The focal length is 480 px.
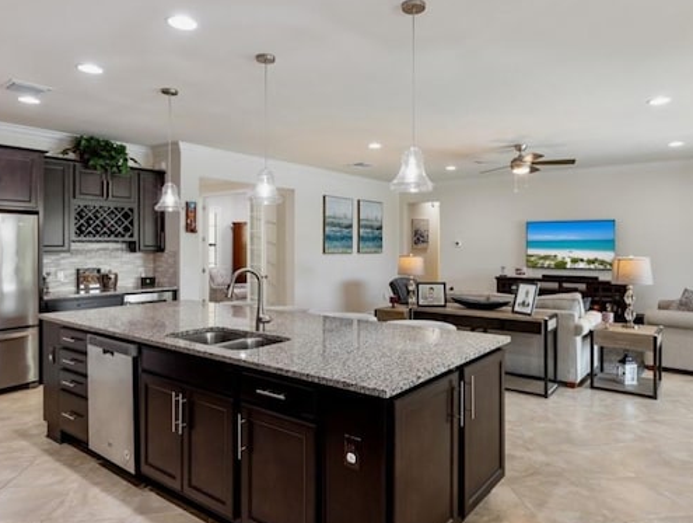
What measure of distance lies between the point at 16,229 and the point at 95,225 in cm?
92

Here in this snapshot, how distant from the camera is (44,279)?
5.01 m

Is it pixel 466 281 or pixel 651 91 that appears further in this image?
pixel 466 281

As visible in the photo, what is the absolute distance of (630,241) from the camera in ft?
24.1

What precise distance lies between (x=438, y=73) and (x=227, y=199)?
790 centimetres

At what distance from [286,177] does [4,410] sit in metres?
4.37

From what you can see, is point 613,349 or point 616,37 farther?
point 613,349

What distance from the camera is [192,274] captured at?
19.4 feet

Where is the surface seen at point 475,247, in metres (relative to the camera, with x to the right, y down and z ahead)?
(2.37, -0.26, 8.79)

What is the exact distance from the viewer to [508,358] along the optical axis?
15.9 ft

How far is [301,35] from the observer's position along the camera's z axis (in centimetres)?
278

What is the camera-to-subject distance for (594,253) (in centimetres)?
750

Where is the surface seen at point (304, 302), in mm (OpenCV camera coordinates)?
(-642, 621, 7602)

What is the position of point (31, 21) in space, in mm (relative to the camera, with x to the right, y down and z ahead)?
(-1712, -1307, 2661)

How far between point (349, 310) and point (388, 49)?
235 inches

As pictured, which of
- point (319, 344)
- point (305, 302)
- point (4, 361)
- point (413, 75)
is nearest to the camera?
point (319, 344)

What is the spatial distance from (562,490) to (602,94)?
2996 mm

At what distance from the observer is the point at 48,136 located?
525 cm

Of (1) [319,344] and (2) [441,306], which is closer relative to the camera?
(1) [319,344]

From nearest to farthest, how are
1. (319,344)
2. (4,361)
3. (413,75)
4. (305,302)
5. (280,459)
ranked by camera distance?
(280,459) < (319,344) < (413,75) < (4,361) < (305,302)

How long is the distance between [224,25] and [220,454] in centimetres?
225

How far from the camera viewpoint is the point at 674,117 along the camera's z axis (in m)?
4.50

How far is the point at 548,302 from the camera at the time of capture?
4678mm
